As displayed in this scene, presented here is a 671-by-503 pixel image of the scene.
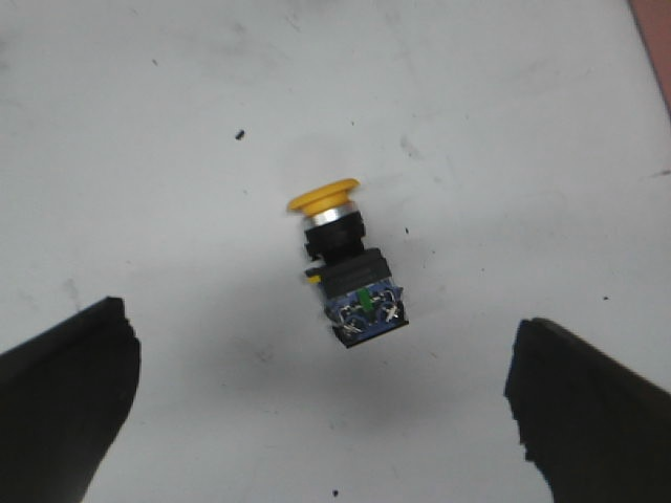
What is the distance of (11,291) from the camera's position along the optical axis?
0.251m

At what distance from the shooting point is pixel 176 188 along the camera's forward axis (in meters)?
0.262

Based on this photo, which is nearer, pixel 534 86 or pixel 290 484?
pixel 290 484

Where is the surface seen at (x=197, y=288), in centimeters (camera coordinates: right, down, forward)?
(-6.9, 3.0, 25.8)

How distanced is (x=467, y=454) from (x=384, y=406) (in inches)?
1.90

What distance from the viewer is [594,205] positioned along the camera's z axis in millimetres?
278

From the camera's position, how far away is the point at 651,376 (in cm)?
27.1

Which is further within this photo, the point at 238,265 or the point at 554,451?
the point at 238,265

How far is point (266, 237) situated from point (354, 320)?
0.064m

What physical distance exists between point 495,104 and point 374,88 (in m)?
0.066

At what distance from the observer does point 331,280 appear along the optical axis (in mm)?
234

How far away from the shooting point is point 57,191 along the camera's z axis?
0.258 m

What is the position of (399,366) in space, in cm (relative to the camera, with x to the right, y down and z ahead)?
(3.2, 7.0, 26.3)

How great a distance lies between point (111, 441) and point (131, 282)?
180 mm

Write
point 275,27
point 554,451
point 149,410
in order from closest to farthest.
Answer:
point 554,451 < point 149,410 < point 275,27

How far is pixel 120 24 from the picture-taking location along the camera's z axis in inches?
10.59

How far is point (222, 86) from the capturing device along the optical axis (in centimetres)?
26.9

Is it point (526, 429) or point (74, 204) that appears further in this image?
point (74, 204)

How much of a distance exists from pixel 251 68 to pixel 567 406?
23.5 cm

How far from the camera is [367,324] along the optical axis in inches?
9.26

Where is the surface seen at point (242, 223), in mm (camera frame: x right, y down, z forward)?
(-48, -2, 263)

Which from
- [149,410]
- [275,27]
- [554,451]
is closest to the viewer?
[554,451]

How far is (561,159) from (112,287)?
242 mm
